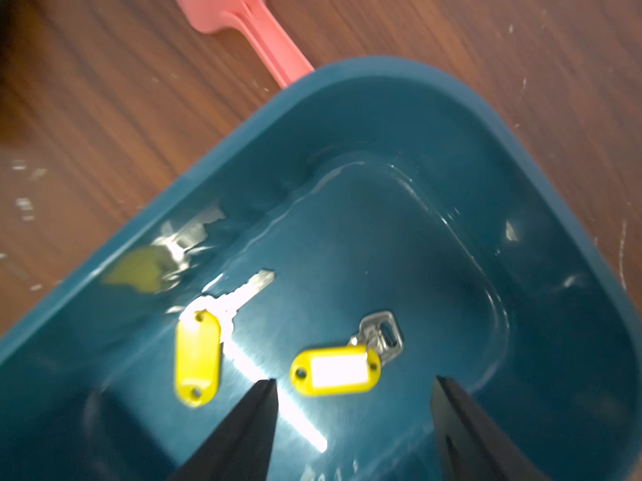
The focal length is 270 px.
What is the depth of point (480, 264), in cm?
15.2
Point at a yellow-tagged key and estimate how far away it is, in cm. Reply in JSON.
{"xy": [333, 369], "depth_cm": 14.7}
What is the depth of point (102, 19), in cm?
14.9
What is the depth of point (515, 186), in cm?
9.5
